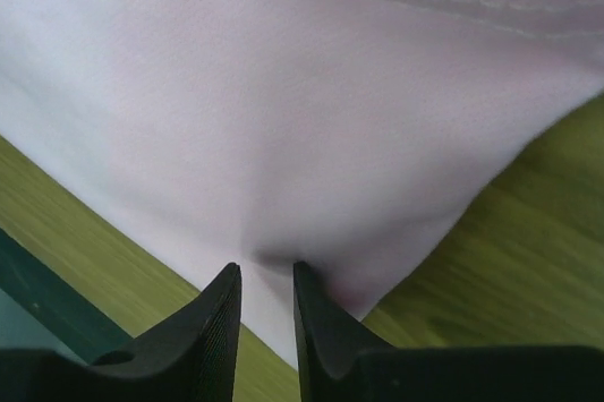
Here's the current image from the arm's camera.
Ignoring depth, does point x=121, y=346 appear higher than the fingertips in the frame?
no
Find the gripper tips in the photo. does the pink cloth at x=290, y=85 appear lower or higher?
higher
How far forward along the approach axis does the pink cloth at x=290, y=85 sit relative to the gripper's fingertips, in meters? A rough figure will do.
0.01
